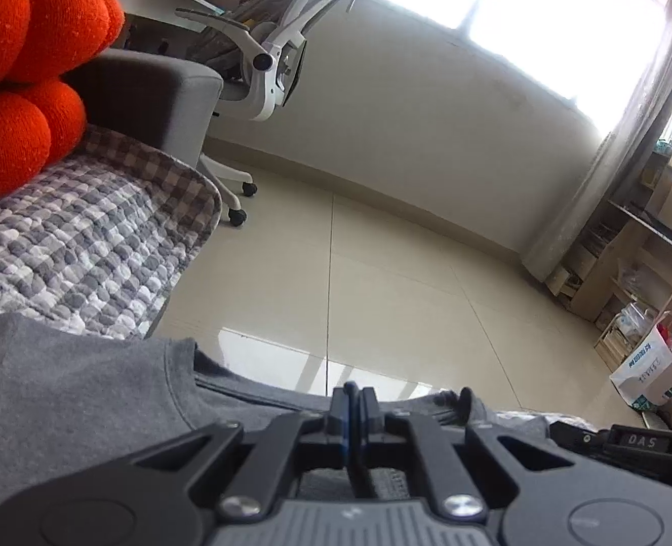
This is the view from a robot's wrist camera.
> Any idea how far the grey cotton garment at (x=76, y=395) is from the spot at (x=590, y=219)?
Around 2.41m
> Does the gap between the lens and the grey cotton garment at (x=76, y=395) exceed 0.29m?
No
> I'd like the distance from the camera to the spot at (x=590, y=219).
Around 1.88m
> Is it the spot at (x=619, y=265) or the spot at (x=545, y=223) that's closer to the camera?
The spot at (x=619, y=265)
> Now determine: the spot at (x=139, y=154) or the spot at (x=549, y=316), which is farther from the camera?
The spot at (x=549, y=316)
